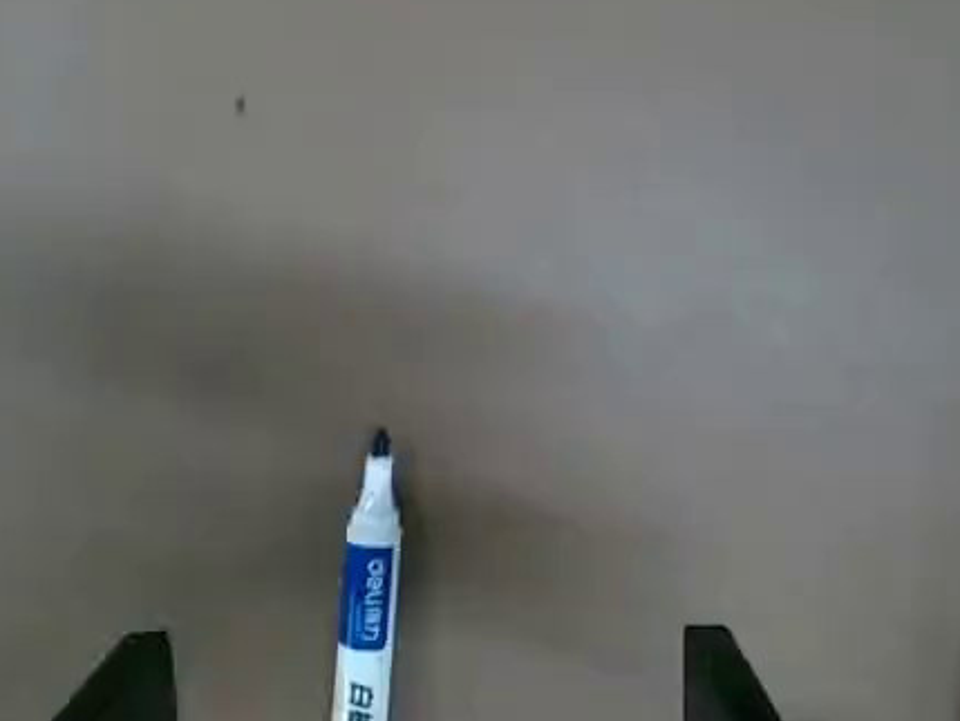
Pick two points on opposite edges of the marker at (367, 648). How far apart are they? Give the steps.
Real size ≈ 1.5 cm
Edges: (339, 646), (395, 650)
Size in the image = √((395 - 339)² + (650 - 646)²) = 56 px
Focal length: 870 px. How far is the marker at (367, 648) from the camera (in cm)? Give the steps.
Depth = focal length · real size / size in the image = 870 · 1.5 / 56 = 23.3 cm
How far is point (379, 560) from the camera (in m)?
0.227
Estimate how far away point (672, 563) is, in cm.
23.9
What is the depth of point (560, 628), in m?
0.240
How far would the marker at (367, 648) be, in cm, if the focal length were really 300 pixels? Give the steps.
Depth = focal length · real size / size in the image = 300 · 1.5 / 56 = 8.0 cm
